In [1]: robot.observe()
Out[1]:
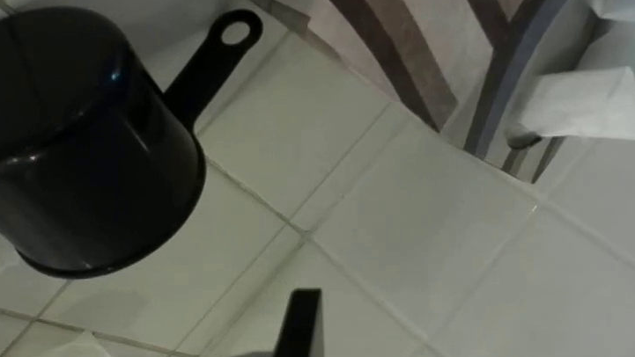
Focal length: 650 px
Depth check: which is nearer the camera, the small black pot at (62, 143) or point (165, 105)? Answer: small black pot at (62, 143)
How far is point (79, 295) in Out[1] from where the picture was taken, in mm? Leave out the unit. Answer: 339
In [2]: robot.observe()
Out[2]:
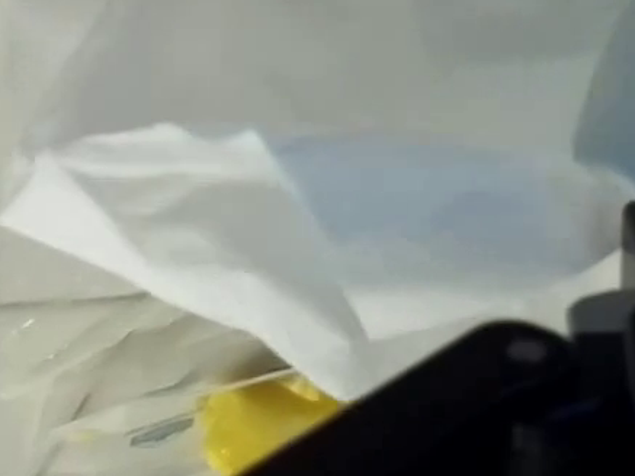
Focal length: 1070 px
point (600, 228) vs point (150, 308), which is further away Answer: point (150, 308)
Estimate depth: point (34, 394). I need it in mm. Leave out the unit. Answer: 353
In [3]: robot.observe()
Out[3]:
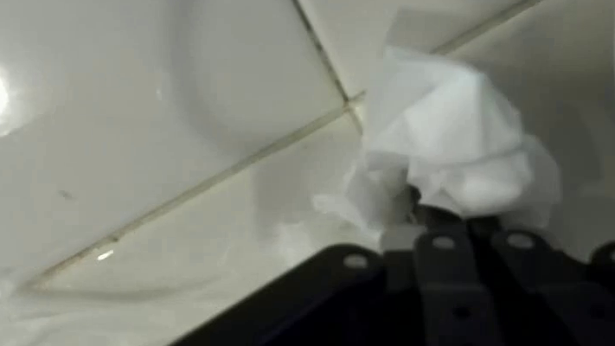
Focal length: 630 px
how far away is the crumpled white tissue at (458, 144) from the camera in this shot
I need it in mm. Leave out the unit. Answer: 143
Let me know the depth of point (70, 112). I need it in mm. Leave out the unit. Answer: 153
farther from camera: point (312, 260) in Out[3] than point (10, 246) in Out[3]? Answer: no
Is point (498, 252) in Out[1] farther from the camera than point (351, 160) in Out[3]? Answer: yes
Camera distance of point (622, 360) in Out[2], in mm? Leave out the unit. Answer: 124
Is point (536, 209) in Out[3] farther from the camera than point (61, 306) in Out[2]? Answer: no
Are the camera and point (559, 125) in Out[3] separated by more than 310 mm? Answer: no
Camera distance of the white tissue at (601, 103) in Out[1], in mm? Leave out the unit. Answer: 235
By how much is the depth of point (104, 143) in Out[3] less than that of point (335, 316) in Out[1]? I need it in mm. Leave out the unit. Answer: 259
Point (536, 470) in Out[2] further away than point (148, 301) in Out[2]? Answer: no
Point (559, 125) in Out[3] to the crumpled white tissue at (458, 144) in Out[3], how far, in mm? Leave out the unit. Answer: 48
